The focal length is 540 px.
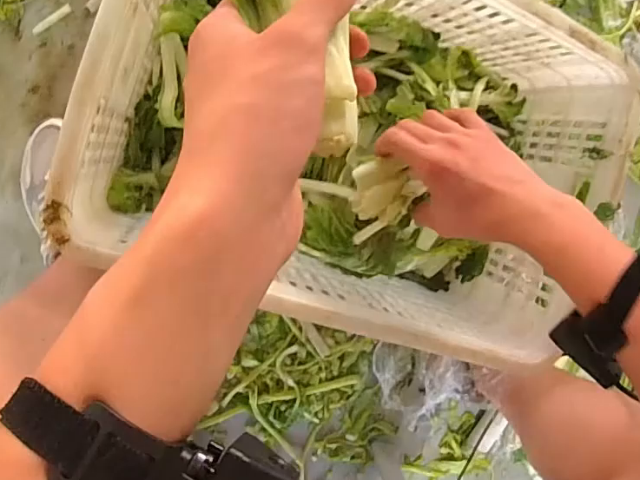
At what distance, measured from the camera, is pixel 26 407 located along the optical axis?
0.158 metres

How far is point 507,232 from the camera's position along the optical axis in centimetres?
39.7

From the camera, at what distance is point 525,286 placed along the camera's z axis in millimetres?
617

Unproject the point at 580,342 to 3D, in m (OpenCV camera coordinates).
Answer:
(0.205, 0.077, 0.379)

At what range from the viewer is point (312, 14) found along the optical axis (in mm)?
200

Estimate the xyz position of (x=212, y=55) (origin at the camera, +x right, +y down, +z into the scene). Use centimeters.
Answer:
(-4.3, -7.4, 20.2)

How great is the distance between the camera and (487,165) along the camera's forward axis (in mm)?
409

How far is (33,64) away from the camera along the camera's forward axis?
2.082 ft

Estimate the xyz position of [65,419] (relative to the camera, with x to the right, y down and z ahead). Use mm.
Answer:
(-83, 56, 151)

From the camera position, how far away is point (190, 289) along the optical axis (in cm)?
17.0

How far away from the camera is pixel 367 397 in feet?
2.675

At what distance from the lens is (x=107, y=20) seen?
379mm
